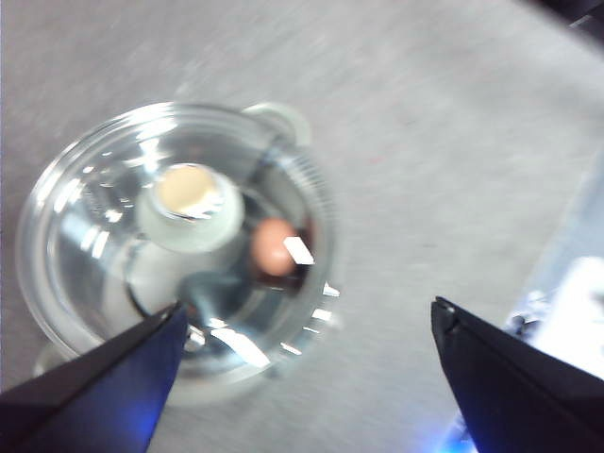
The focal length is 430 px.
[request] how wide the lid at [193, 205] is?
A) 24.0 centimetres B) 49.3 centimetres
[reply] A
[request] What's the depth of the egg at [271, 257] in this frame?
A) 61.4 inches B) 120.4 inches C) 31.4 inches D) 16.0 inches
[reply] D
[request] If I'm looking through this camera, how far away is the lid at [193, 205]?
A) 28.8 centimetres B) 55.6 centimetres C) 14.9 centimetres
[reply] A
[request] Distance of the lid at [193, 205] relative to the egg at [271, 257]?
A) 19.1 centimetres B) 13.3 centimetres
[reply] B
